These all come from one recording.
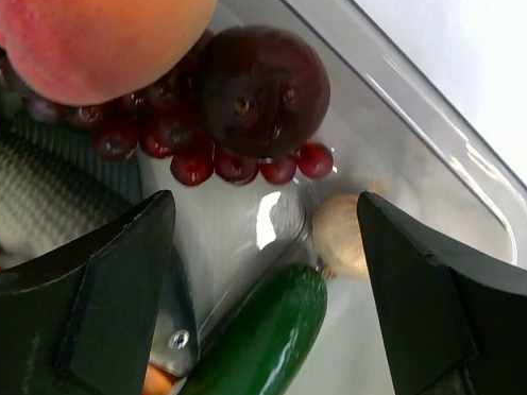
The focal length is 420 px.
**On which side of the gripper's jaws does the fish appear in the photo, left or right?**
Left.

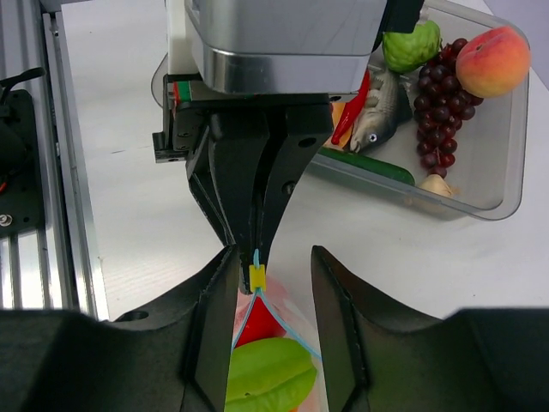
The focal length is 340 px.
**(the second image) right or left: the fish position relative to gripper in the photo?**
Right.

